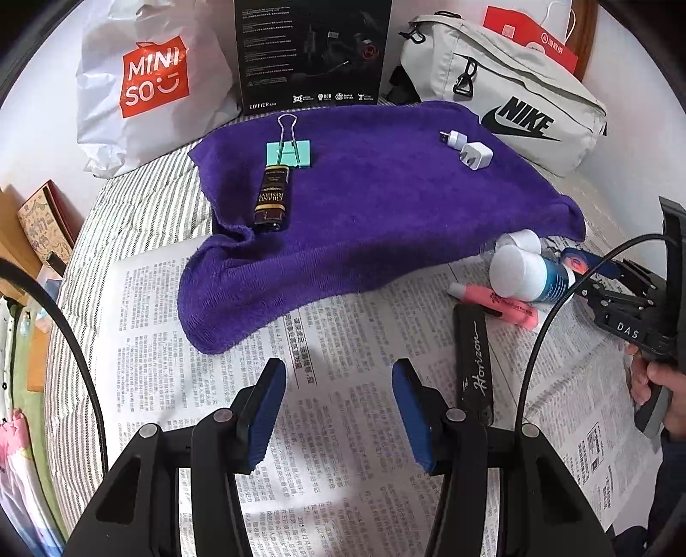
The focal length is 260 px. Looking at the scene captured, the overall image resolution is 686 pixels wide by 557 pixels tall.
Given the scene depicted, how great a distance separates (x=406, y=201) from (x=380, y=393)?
155mm

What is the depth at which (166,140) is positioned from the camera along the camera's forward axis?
0.772ft

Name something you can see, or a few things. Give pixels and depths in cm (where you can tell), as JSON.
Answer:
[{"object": "white Miniso bag", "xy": [145, 86]}, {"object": "pink highlighter", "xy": [497, 304], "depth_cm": 15.4}, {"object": "small USB plug", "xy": [453, 138], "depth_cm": 25.4}, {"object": "red paper bag", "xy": [532, 34]}, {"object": "white charger", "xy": [476, 154], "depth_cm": 23.2}, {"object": "purple towel", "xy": [365, 205], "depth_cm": 20.0}]

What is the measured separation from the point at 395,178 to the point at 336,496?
0.246 metres

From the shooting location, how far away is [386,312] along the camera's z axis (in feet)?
0.527

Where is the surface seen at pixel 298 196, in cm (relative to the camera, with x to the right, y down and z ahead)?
(-3.3, -8.3, 20.4)

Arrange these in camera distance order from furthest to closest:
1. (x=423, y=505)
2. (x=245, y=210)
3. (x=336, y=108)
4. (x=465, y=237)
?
(x=336, y=108) > (x=245, y=210) > (x=465, y=237) > (x=423, y=505)

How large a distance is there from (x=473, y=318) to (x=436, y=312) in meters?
0.025

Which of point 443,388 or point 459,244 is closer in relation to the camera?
point 443,388

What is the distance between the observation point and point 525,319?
0.497 feet

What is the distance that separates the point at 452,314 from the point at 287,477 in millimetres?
139

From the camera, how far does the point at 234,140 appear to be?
0.215 m

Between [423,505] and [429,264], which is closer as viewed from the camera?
[423,505]

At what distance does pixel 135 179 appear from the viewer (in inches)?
9.21

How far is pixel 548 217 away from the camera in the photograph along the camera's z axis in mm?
181

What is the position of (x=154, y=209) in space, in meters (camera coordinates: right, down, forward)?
(-0.184, -0.088, 0.205)

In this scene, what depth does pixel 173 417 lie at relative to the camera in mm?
118

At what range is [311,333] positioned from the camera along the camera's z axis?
0.152 meters
